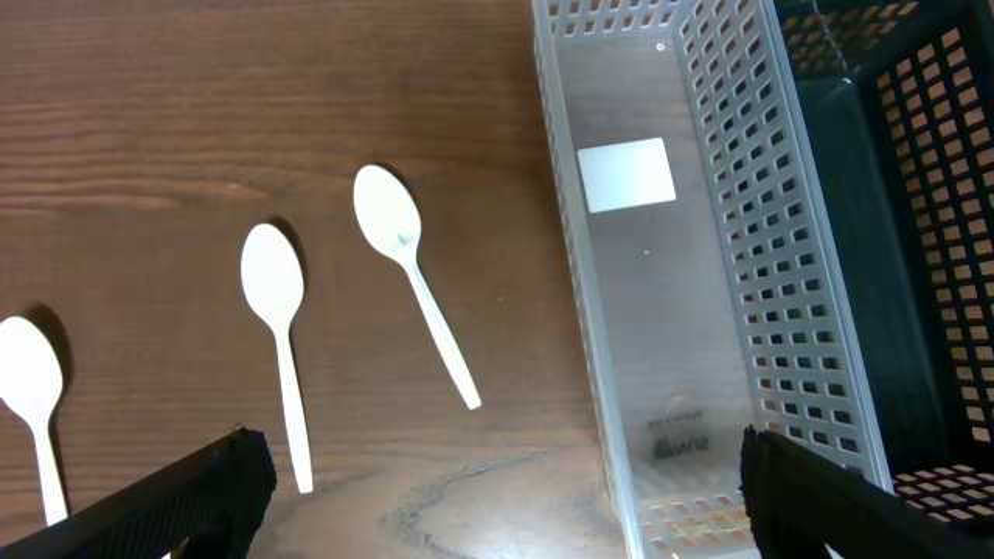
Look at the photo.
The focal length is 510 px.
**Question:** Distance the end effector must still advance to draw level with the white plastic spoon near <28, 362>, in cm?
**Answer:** 18.2 cm from the fingertips.

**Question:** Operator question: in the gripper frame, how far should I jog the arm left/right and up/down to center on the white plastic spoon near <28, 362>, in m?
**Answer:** Go 0.291 m to the left and 0.109 m down.

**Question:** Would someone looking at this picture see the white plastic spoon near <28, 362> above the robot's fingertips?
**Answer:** Yes.

